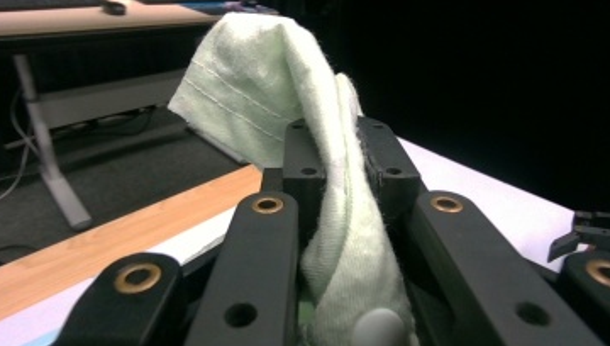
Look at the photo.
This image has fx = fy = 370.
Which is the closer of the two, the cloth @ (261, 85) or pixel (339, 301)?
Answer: That would be pixel (339, 301).
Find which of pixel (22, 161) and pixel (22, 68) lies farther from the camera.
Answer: pixel (22, 161)
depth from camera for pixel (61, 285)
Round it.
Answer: Around 41 centimeters.
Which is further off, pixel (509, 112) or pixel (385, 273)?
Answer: The more distant is pixel (509, 112).
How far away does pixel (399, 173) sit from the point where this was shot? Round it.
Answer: Roughly 9 centimeters from the viewpoint.
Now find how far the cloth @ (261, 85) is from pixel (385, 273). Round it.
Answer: Best guess: 7 centimeters.
